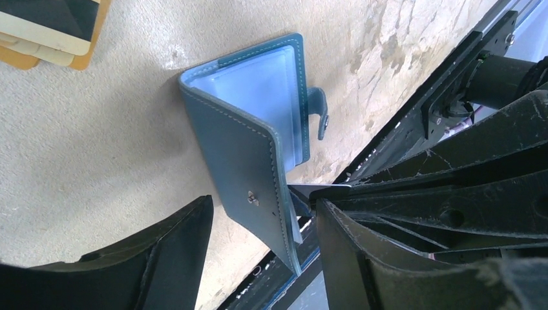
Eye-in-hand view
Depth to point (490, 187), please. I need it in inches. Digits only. 4.3
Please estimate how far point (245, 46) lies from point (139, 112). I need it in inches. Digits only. 2.7
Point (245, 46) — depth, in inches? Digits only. 6.3
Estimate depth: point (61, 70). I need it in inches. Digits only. 4.4
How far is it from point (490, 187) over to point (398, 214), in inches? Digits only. 1.6
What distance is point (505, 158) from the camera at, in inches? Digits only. 4.3
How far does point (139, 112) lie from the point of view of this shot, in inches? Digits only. 5.5
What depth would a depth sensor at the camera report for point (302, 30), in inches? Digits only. 7.0
